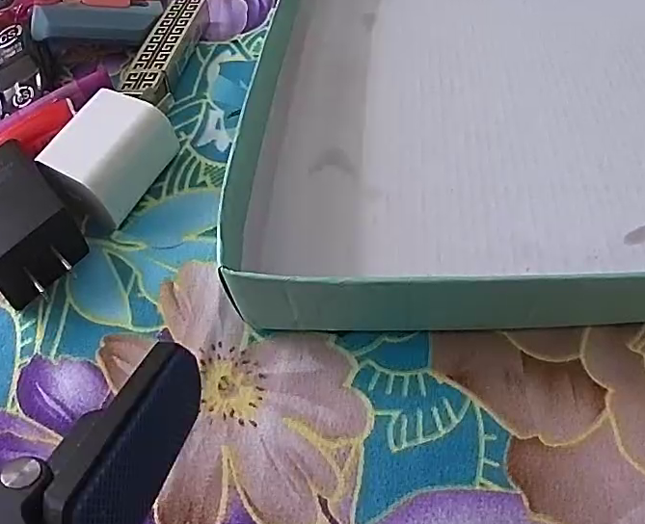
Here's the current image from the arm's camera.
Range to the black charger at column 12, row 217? about 18.8 centimeters
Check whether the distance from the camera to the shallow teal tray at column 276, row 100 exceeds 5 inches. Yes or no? yes
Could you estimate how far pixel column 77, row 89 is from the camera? about 24.1 centimeters
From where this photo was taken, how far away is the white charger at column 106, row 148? about 20.4 centimeters
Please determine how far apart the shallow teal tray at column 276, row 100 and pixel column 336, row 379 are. about 11.8 centimeters
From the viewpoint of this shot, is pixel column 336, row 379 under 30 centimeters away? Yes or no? yes
